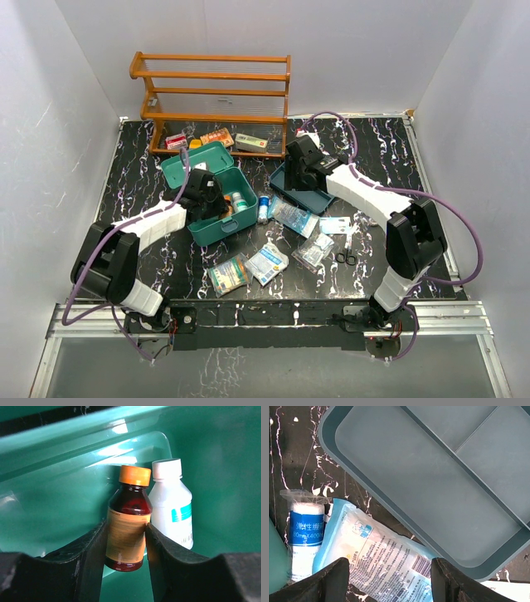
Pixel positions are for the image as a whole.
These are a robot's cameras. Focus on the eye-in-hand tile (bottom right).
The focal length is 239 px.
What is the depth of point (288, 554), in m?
0.26
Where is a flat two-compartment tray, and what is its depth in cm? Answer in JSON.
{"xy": [450, 479], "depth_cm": 23.6}
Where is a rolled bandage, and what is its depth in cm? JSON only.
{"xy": [306, 533], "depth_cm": 23.4}
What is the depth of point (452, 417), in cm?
22.2
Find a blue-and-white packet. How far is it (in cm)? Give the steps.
Pixel: (384, 563)
Opposite edges: (367, 595), (403, 536)
Size in pixels = √((403 − 367)² + (595 − 536)²) = 69 px
Real size ≈ 7.4 cm
Distance = focal length × real size ÷ size in pixels = 239 × 7.4 ÷ 69 = 25.6 cm
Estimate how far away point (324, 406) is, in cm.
23.3
